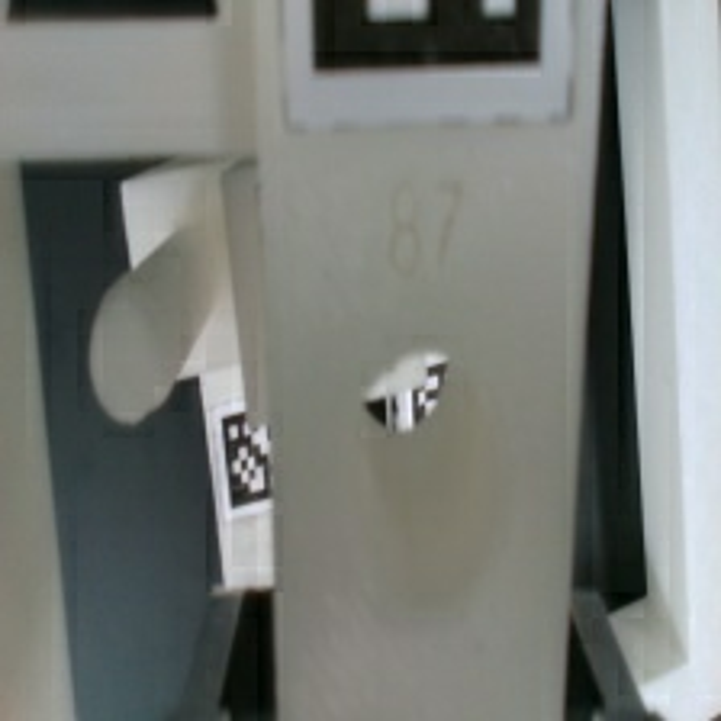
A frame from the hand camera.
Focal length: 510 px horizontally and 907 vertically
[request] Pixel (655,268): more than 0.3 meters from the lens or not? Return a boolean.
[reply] false
